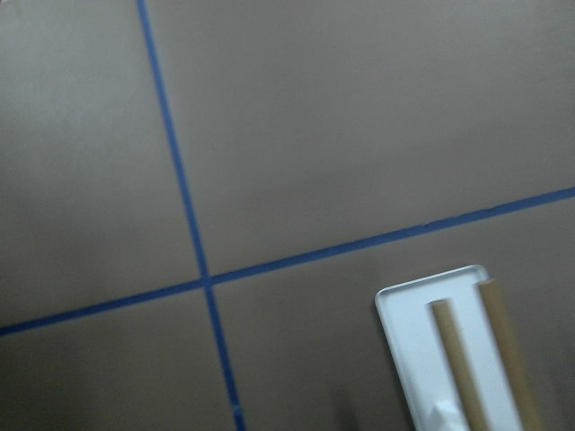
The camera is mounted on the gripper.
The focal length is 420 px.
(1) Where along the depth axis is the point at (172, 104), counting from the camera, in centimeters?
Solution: 47.0 centimeters
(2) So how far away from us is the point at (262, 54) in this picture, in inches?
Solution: 18.1 inches
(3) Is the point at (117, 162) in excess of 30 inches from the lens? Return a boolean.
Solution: false
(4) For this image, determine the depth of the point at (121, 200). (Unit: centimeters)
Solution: 46.8 centimeters
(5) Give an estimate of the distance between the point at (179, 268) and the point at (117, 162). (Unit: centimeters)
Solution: 14.2 centimeters
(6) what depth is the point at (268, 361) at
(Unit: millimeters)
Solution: 429 millimeters
